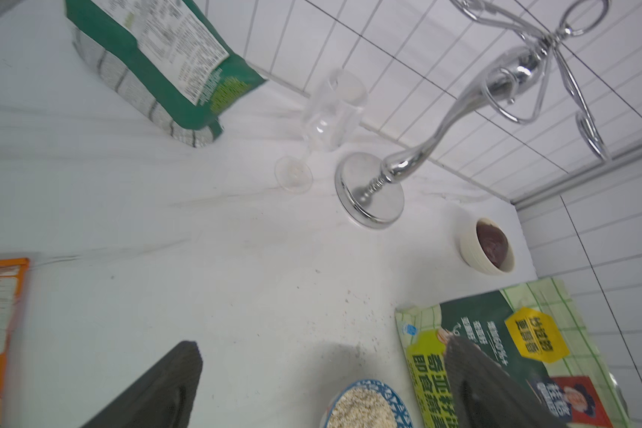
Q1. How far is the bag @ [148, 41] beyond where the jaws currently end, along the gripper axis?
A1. 27.2 cm

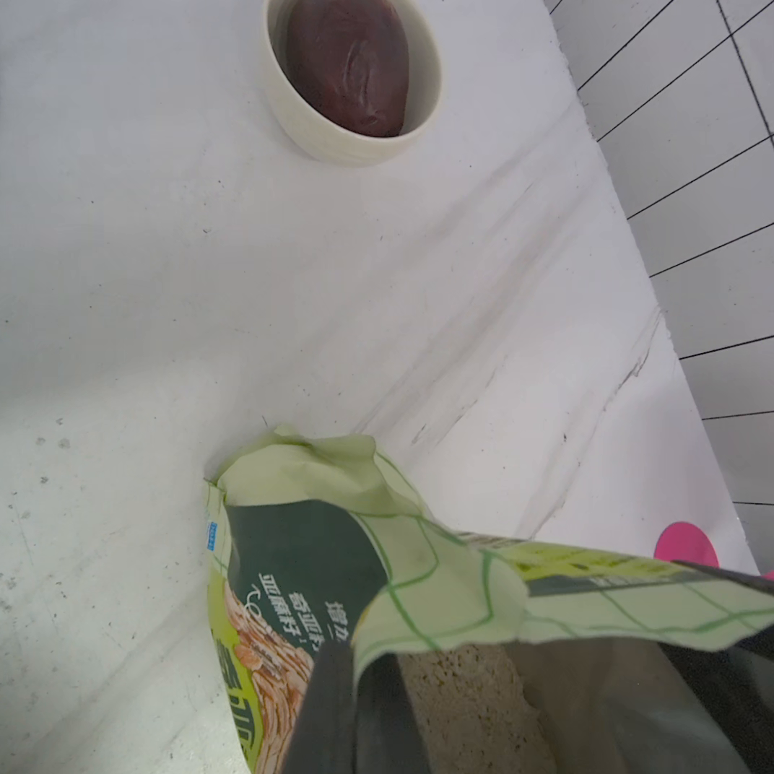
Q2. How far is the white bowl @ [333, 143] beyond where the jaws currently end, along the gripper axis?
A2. 23.6 cm

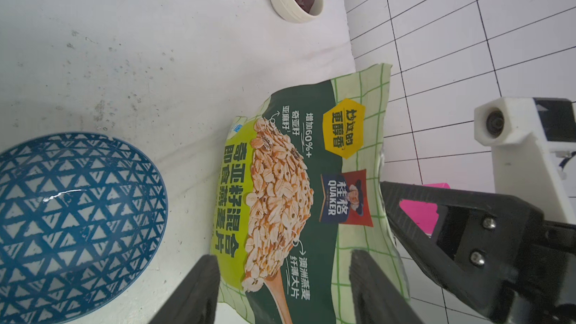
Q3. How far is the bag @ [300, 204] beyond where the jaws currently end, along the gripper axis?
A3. 9.5 cm

